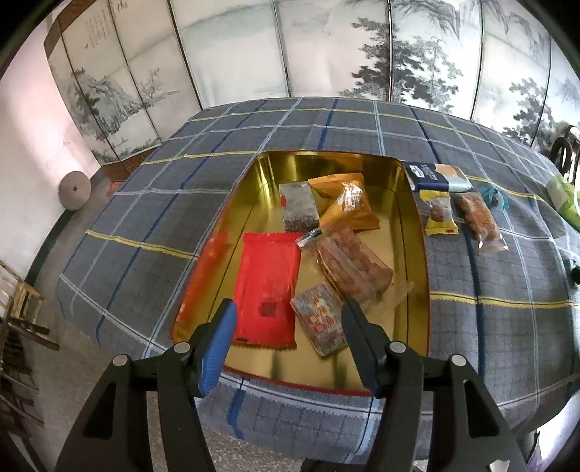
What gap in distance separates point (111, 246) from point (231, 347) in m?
0.275

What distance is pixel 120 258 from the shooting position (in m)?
0.259

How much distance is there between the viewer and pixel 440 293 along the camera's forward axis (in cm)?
17.4

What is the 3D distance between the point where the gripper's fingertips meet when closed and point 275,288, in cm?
5.6

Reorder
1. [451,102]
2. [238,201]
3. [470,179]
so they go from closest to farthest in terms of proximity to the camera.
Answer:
[238,201], [470,179], [451,102]

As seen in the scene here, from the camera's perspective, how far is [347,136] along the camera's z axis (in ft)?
1.189

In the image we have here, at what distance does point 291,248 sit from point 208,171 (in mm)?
237

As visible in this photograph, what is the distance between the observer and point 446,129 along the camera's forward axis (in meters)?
0.376

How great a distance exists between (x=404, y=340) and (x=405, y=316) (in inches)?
0.85

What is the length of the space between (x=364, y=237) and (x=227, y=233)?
14.1cm

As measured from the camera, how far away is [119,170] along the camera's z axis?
4.987 feet

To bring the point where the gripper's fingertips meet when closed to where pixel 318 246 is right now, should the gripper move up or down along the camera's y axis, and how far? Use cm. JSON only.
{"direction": "up", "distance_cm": 3.4}

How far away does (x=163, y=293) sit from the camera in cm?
21.5

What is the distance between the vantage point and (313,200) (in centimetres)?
22.8

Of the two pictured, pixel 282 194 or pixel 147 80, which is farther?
pixel 147 80

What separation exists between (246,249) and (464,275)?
22.8 centimetres

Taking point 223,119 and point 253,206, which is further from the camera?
point 223,119

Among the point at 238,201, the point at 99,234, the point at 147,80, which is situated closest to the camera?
the point at 238,201

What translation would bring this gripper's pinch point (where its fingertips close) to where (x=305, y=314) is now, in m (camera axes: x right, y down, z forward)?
(0.013, 0.016, 0.031)

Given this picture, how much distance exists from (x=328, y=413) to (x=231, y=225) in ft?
0.633

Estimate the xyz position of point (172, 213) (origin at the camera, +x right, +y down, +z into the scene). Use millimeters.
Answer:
(-173, -49, 296)

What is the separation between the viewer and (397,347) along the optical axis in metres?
0.069

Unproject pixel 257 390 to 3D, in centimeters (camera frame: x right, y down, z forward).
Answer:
(-2.5, 11.5, 15.0)

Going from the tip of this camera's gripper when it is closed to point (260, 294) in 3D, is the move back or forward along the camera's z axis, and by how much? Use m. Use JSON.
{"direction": "forward", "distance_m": 0.054}

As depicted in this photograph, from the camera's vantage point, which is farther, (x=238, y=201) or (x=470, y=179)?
(x=470, y=179)

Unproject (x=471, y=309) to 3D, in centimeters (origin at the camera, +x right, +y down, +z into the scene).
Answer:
(17.6, 6.1, 15.5)

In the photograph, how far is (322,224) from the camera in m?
0.219
